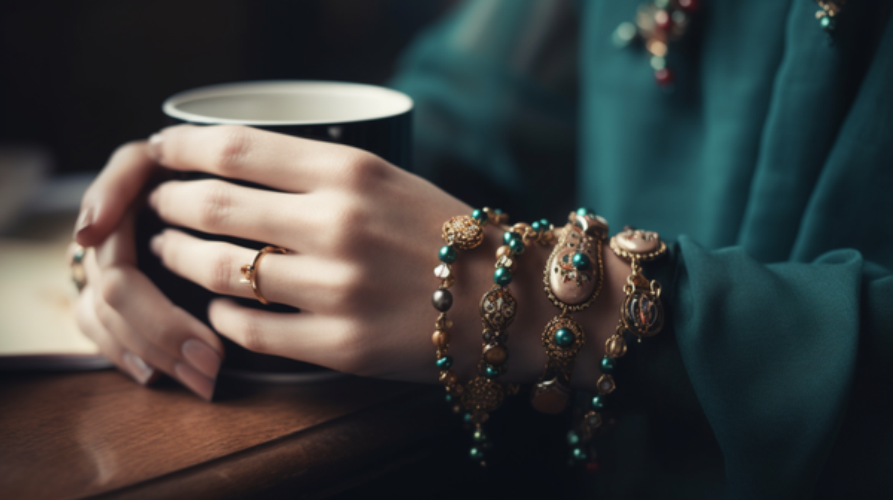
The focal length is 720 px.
the point at (286,279) or the point at (360,104) in front: point at (286,279)
measured distance the beaded bracelet @ (497,334) to the gold ring @ (253,270) (inches): 3.3
depth reading for the gold ring @ (253,270) (inches): 9.4
the beaded bracelet @ (497,334) camera distance (inches): 9.8
Euclidean the point at (286,279)–the point at (441,325) (inches): 2.1
range to the point at (441,325) (inches): 9.5
the point at (411,195) range from camera (inches): 9.9
